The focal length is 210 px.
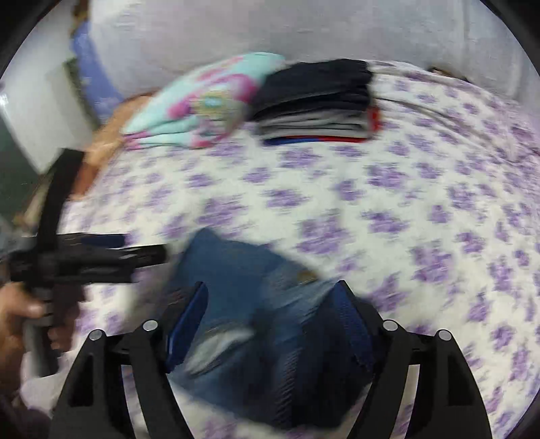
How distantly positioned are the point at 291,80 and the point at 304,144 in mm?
146

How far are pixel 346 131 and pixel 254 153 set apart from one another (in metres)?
0.19

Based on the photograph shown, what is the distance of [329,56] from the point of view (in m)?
0.45

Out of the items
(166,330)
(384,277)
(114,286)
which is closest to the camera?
(166,330)

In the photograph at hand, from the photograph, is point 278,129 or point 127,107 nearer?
point 278,129

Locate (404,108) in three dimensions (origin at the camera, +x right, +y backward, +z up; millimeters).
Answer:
(338, -381, 307)

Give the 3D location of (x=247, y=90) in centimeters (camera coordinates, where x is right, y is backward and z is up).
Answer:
(-5.5, -40.9, 32.7)

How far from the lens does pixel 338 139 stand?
36.7 cm

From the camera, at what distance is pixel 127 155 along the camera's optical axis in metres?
0.52

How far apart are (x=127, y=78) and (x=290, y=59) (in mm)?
812

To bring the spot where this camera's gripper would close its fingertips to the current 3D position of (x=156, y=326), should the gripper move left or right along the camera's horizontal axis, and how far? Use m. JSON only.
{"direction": "left", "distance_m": 0.049}

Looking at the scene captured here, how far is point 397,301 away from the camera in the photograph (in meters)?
0.19

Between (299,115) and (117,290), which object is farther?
(299,115)

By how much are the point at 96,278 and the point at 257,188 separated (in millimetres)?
262

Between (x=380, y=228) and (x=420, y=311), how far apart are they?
118mm

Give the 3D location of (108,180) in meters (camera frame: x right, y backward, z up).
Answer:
(-0.479, -0.461, 0.145)

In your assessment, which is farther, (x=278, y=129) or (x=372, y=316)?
(x=278, y=129)

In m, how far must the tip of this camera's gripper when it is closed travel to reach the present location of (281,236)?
0.15

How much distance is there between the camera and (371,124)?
0.35 m

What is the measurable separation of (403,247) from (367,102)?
258 millimetres

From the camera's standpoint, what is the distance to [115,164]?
1.650 ft

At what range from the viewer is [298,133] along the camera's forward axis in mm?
374

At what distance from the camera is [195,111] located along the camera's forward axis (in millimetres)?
377

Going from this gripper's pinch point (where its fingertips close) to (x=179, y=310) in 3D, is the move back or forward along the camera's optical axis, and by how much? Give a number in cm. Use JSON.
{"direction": "back", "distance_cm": 4.6}

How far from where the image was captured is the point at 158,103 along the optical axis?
0.46m

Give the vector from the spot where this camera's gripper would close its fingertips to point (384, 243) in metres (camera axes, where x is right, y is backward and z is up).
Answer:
(0.140, -0.103, 0.019)

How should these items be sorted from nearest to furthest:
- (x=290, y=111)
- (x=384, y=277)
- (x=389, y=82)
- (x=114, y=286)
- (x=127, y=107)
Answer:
1. (x=384, y=277)
2. (x=114, y=286)
3. (x=290, y=111)
4. (x=389, y=82)
5. (x=127, y=107)
